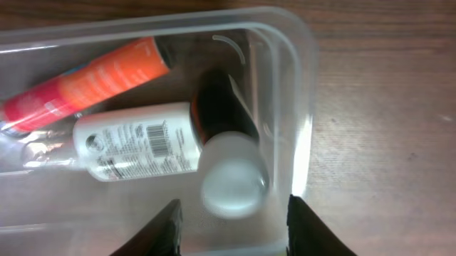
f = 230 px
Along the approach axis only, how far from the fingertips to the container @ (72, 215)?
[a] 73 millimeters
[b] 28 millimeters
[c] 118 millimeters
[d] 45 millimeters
[c]
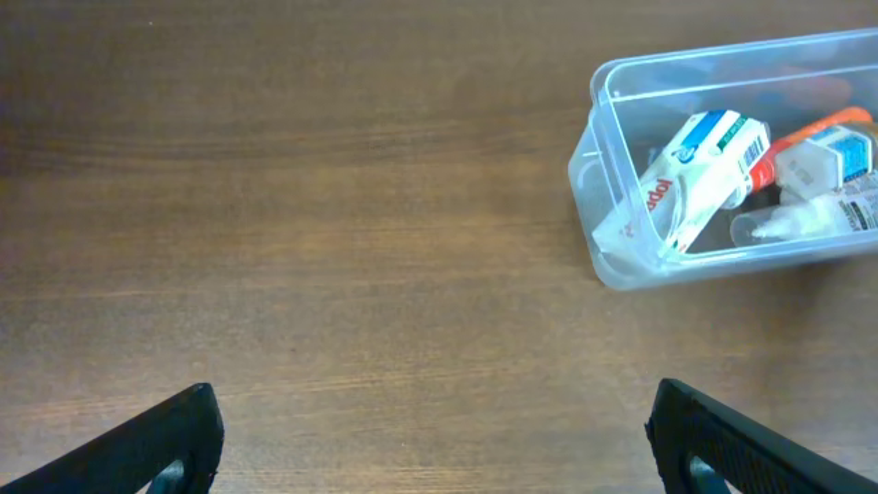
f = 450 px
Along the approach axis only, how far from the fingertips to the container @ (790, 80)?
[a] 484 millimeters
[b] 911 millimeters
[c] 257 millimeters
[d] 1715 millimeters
[c]
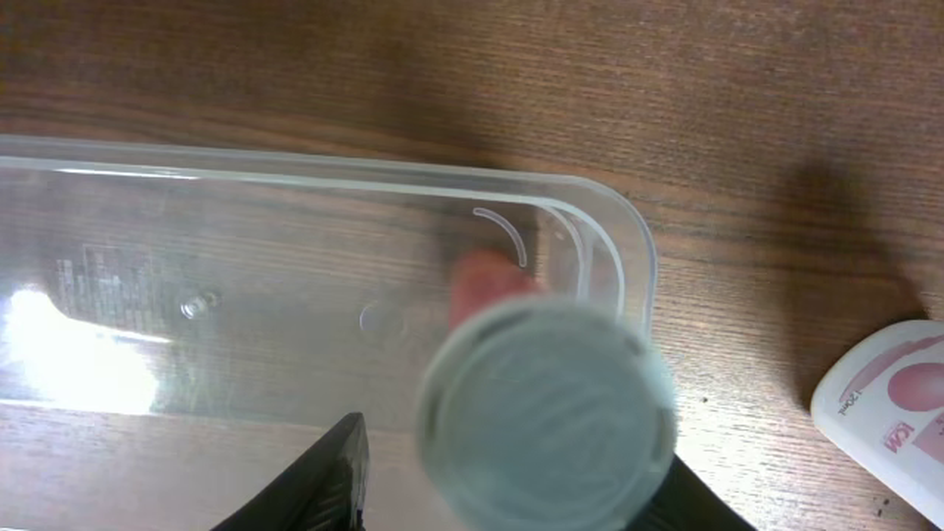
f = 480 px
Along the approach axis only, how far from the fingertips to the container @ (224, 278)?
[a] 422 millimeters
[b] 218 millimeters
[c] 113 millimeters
[c]
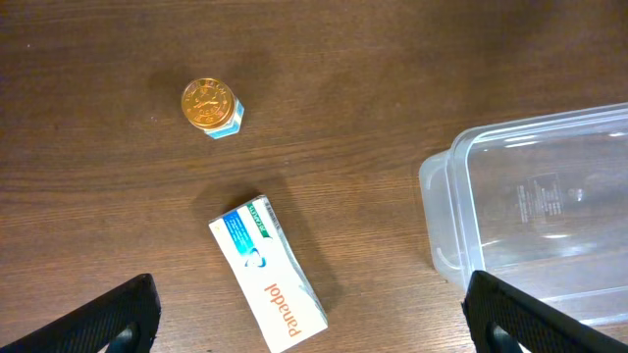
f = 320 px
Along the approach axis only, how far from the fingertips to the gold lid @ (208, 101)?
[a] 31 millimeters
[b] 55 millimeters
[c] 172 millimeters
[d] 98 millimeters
[c]
